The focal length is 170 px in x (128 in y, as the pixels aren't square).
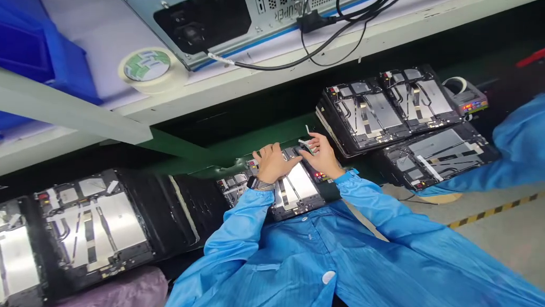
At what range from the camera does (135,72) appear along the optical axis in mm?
340

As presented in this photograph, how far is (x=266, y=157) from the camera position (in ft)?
1.43

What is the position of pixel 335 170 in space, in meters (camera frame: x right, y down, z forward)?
(0.157, 0.056, 0.390)

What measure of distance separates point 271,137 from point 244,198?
1.674ft

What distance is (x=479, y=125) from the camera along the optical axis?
0.63 m

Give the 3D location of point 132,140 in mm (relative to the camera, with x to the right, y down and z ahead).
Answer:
(-262, -31, 355)

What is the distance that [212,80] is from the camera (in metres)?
0.33

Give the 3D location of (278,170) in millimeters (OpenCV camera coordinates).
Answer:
(16, 54, 387)

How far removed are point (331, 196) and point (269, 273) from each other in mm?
407

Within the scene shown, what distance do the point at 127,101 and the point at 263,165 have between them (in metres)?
0.29

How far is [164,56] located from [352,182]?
0.48 meters

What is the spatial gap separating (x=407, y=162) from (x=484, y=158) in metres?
0.19

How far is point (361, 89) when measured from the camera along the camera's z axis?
44.7cm

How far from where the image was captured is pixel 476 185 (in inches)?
24.99

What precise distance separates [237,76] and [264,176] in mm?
260

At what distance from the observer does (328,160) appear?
0.40m

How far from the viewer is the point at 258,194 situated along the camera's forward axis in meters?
0.36

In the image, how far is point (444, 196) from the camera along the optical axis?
0.81 m
